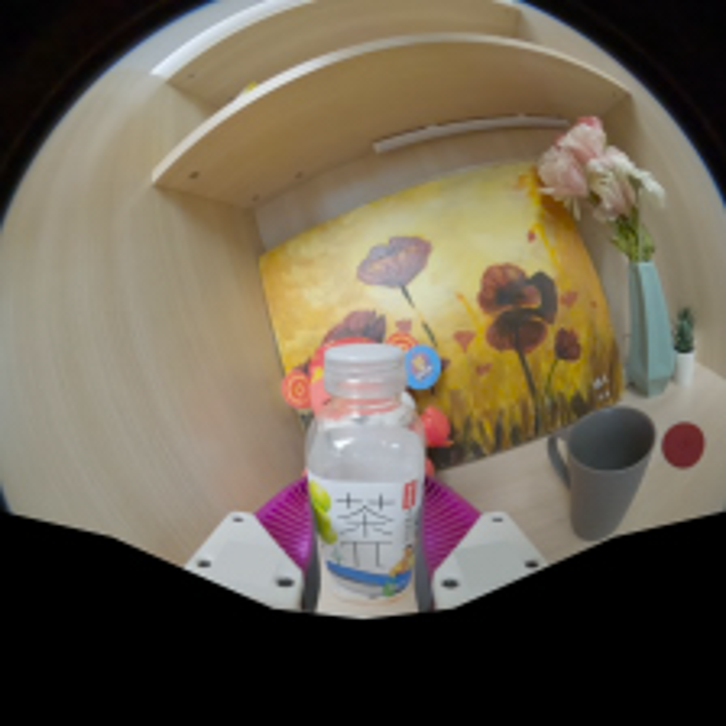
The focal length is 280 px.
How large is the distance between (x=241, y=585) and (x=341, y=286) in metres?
0.380

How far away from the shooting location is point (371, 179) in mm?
398

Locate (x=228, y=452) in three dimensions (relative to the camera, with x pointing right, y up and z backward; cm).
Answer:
(-14.8, -9.9, -27.5)

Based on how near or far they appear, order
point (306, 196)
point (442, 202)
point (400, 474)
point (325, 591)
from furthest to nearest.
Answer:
point (306, 196) > point (442, 202) > point (325, 591) > point (400, 474)

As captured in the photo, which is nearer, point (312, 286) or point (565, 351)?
point (565, 351)

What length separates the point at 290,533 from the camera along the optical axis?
0.091 metres

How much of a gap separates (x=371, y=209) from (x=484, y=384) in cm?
29.6

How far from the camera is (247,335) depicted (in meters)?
0.367

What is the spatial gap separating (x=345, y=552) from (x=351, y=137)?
18.45 inches

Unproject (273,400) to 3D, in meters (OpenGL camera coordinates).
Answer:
(-0.128, -0.054, -0.387)

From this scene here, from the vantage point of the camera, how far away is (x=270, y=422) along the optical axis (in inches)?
14.31

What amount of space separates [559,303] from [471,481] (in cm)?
26.8

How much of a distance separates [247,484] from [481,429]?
302mm

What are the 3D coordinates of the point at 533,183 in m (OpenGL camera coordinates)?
(0.258, 0.273, -0.305)

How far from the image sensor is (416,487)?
0.360ft

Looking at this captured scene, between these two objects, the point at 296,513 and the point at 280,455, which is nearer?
the point at 296,513

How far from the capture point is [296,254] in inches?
16.26

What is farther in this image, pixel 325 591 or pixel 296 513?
pixel 325 591

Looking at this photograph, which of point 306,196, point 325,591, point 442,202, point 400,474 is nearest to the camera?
point 400,474

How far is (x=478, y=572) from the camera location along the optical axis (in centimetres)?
6.2

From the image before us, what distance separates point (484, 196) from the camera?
33.1 cm

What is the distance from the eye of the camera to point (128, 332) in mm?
185

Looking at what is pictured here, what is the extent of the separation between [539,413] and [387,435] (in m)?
0.321
